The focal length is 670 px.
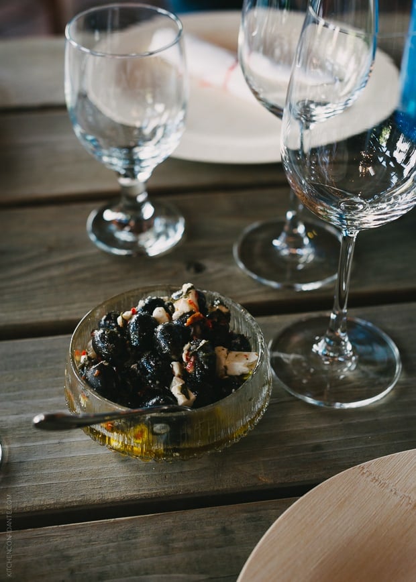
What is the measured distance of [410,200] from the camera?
1.53 ft

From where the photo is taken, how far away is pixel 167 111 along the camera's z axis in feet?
2.25

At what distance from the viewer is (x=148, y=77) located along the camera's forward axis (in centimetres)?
67

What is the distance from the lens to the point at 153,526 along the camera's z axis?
0.43 metres

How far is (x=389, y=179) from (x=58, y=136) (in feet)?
1.59

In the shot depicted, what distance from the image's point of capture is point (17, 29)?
7.22 ft

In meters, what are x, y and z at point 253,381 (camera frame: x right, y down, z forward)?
(0.03, 0.06, 0.44)

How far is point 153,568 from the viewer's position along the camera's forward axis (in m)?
0.41

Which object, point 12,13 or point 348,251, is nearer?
point 348,251

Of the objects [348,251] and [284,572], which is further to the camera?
[348,251]

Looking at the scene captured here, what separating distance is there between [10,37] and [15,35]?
0.13ft

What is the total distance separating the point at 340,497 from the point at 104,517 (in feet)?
0.52

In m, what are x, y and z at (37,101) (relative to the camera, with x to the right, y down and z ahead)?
(-0.23, -0.25, 0.89)

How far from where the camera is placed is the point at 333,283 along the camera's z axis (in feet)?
2.14

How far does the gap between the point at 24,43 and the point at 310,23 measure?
681 millimetres

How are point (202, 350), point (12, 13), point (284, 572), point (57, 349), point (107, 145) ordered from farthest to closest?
1. point (12, 13)
2. point (107, 145)
3. point (57, 349)
4. point (202, 350)
5. point (284, 572)

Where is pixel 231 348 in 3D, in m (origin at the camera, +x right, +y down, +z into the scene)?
(0.02, 0.04, 0.47)

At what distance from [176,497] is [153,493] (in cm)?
2

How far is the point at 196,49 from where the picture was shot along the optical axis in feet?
2.85

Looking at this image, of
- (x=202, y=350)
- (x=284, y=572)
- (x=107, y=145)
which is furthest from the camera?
(x=107, y=145)

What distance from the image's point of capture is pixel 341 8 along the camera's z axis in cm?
59

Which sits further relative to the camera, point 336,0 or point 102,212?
point 102,212

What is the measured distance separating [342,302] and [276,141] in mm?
307
